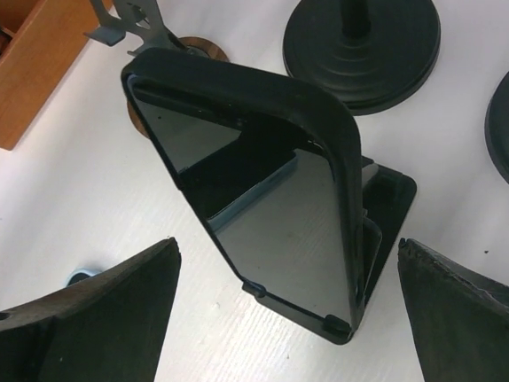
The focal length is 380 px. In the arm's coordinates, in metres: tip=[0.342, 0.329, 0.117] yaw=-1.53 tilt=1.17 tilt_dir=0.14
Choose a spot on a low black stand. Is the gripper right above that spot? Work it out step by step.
Low black stand: pixel (363, 33)
Spot straight below the gripper: (287, 246)
Offset right in the image ≈ 0.031 m
Offset up in the image ≈ 0.157 m
Image right, in the arm's axes = (cos(yaw), sin(yaw)) = (cos(-1.53), sin(-1.53)) = (0.041, -0.999)
Image up, in the arm's axes = (-sin(yaw), cos(yaw)) = (0.999, 0.041)
Move = offset right · image right + offset up · image up = 0.031 · (0.041, -0.999) + 0.157 · (0.999, 0.041) = (0.158, -0.025) m
Target = tip + move = (0.342, 0.329) + (0.158, -0.025) = (0.500, 0.304) m
Length of the move = √(0.158² + (-0.025)²) = 0.160 m
Lined up (within 0.02 m)? 0.160 ≥ 0.02, so no
